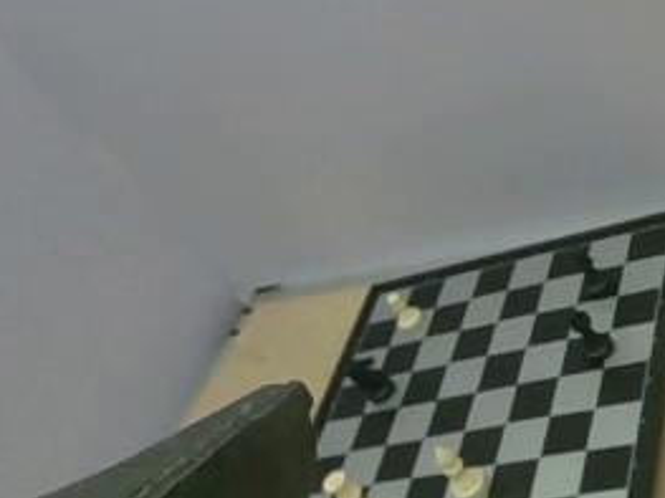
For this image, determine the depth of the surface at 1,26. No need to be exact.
106 centimeters.
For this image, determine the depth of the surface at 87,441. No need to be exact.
106 centimeters.
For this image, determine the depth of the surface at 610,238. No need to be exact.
86 centimeters.
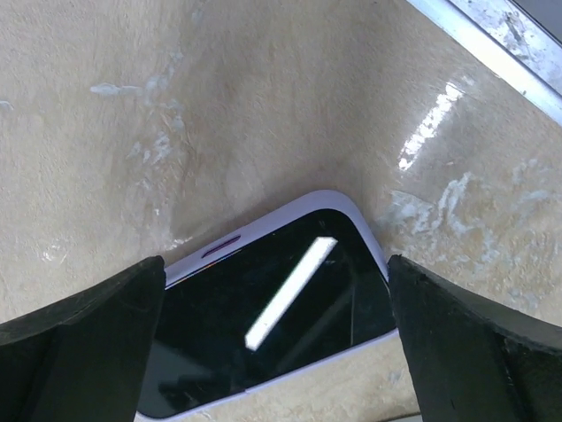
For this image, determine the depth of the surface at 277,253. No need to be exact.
15 centimeters.
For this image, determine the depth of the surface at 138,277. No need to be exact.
12 centimeters.
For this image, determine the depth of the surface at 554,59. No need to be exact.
12 centimeters.
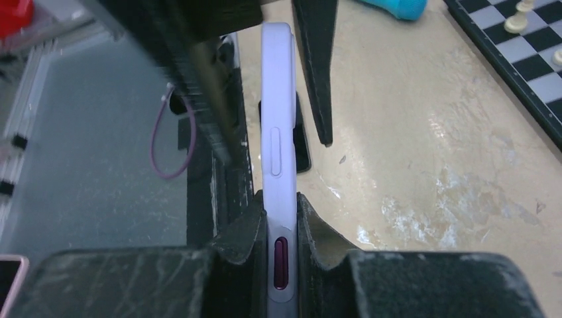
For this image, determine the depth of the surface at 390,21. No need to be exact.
50 centimeters.
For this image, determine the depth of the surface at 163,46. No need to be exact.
11 centimeters.
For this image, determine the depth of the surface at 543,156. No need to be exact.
35 centimeters.
